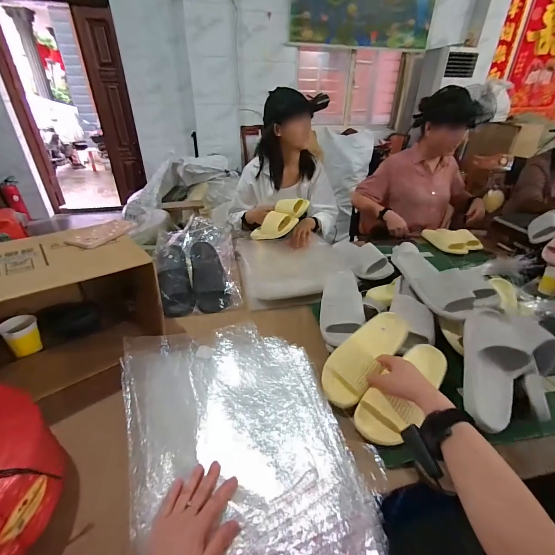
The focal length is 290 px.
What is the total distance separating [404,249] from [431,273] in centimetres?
32.3

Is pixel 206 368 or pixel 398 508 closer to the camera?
pixel 206 368

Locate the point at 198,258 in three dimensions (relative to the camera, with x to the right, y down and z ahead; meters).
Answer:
(-0.250, -0.061, 0.930)

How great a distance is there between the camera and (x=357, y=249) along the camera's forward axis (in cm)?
108.2

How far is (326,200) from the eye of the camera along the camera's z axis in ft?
4.71

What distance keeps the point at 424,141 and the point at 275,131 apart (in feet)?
2.54

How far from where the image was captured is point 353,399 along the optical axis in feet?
1.93

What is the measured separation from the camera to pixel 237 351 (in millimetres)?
684

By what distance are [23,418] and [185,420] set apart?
0.24m

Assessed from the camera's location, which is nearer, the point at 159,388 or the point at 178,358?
the point at 159,388

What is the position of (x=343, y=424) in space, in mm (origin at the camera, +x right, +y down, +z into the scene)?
(127, 281, 559)

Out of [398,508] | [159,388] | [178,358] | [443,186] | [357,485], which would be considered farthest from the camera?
[443,186]

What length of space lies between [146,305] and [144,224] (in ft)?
2.50

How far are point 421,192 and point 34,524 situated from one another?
1724 millimetres

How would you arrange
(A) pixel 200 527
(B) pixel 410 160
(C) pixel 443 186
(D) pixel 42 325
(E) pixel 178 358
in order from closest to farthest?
(A) pixel 200 527, (E) pixel 178 358, (D) pixel 42 325, (B) pixel 410 160, (C) pixel 443 186

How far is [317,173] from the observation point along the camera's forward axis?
55.09 inches

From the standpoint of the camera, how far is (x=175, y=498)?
17.63 inches

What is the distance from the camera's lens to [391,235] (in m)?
1.54

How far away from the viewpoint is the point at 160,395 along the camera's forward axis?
1.890 ft

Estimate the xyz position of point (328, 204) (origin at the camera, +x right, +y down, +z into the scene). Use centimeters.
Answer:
(25.2, -35.9, 143.8)

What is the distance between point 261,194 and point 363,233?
32.16 inches

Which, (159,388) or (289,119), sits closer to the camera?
(159,388)

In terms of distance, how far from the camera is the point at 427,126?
1.41 m
